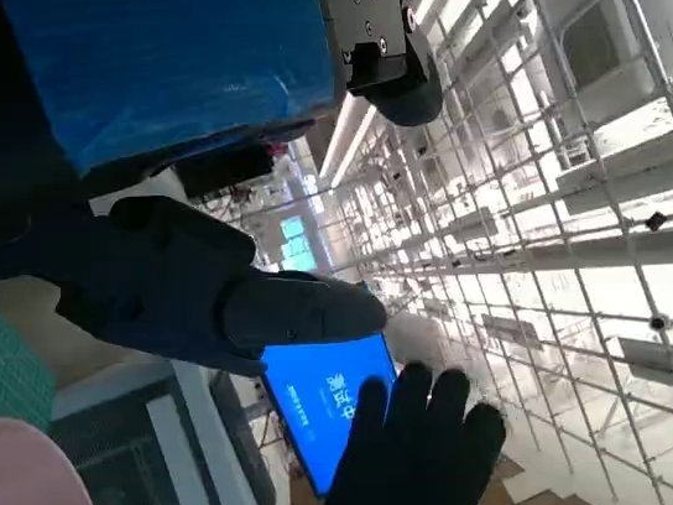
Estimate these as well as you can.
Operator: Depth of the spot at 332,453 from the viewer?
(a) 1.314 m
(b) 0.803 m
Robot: a
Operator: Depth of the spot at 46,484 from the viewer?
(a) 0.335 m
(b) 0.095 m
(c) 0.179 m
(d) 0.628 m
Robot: a
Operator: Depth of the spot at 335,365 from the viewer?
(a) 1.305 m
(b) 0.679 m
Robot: a
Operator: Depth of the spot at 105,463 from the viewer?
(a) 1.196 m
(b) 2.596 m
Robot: a
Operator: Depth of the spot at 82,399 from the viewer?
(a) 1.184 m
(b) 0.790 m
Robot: a
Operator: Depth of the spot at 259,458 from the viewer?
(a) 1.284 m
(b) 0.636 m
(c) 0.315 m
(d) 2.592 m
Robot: a
